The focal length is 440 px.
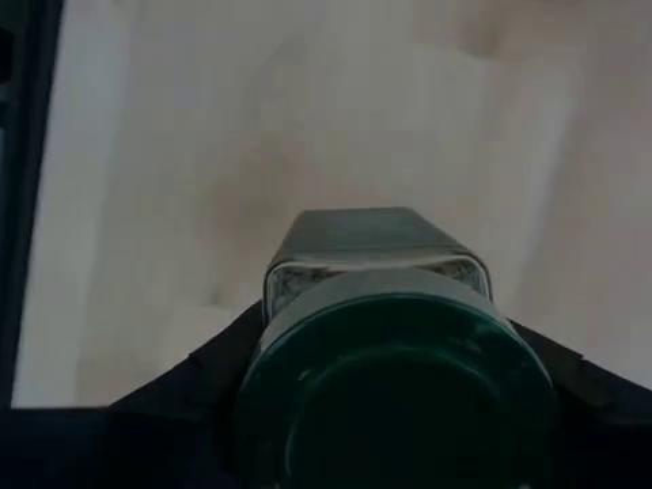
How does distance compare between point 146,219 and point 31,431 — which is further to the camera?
point 146,219

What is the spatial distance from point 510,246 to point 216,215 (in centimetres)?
15.2

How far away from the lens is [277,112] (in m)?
0.22

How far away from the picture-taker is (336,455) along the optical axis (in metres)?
0.07

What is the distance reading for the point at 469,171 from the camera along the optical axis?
0.22 metres

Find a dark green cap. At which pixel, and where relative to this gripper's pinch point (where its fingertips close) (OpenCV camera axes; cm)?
(394,374), offset (-0.1, 0.0, -4.4)

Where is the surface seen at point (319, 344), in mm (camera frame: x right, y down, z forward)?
(-1, 15, 65)

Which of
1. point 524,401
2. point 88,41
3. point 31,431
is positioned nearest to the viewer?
point 31,431

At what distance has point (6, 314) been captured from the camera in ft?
0.75

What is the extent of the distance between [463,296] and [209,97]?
0.603 feet

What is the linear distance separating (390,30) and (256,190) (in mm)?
102

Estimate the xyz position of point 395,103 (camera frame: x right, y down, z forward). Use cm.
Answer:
(3.5, -6.9, 21.7)

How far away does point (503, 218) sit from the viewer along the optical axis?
22.7cm

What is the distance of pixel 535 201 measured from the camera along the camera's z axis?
22.6 cm

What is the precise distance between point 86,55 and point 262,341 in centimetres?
20.5

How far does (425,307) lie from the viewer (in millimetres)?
65

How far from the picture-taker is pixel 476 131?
220mm

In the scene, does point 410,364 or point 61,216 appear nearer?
point 410,364
